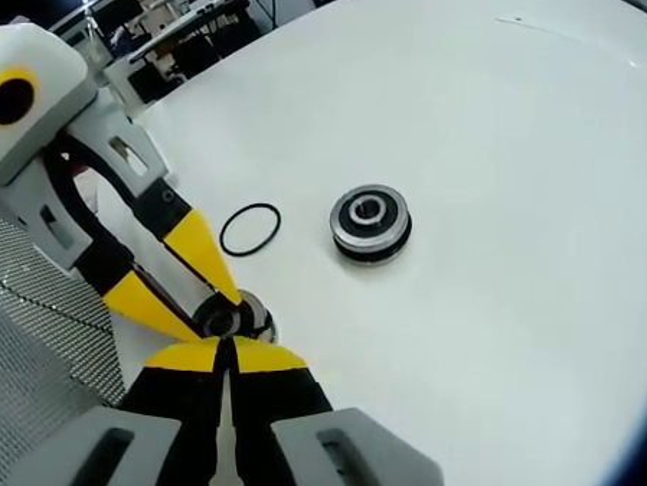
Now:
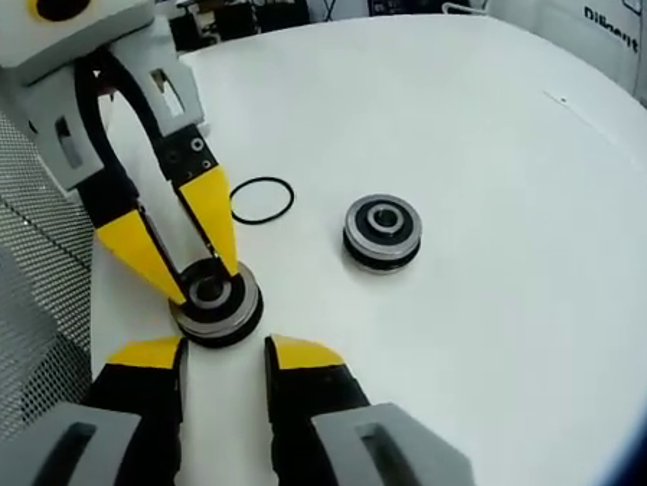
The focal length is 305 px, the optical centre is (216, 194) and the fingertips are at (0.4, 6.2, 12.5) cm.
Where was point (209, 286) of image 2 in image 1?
[220, 320]
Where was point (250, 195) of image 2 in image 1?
[239, 227]
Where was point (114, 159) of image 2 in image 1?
[102, 230]
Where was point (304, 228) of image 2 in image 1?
[297, 243]
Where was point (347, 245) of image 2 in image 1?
[339, 247]
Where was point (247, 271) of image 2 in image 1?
[252, 297]
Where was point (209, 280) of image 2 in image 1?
[218, 315]
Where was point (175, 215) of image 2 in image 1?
[176, 265]
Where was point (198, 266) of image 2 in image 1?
[206, 305]
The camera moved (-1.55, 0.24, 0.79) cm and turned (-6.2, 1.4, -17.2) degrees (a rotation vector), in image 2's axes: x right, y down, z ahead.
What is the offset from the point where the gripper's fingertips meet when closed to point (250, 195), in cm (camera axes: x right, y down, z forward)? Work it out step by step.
Match in image 1: (239, 227)
Lens distortion: small
Corrected for the turn = (239, 227) rotated by (6.2, -1.4, 17.2) degrees = (226, 199)
Shift in x = 226 - 250 = -24 px
Pixels from centre = 226 - 216 = 10 px
Depth = (focal length · move right - pixels from centre · move ahead) / shift = (305 · (-1.55) - 10 · 0.79) / (-24) = (-472.75 - 7.9) / (-24) = -480.65 / (-24) = 20.0 cm
Right of the camera = (x - centre x) · depth / focal length = (250 - 216) · 20.0 / 305 = 2.2 cm
Down from the camera = (y - centre y) · depth / focal length = (195 - 194) · 20.0 / 305 = 0.1 cm
Offset = (right, down, depth) - fingertips = (2.2, 0.1, 20.0) - (0.4, 6.2, 12.5) = (1.8, -6.1, 7.5) cm
Between the fingers? no
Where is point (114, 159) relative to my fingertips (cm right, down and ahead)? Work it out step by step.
Match in image 1: (102, 230)
Lens distortion: too large to triangulate
Depth ≈ 13.1 cm
Right of the camera ≈ -4.6 cm
Down from the camera ≈ -1.6 cm
Offset = (right, down, depth) - fingertips = (-4.6, -1.6, 13.1) - (0.4, 6.2, 12.5) = (-5.0, -7.8, 0.6) cm
Between the fingers? no
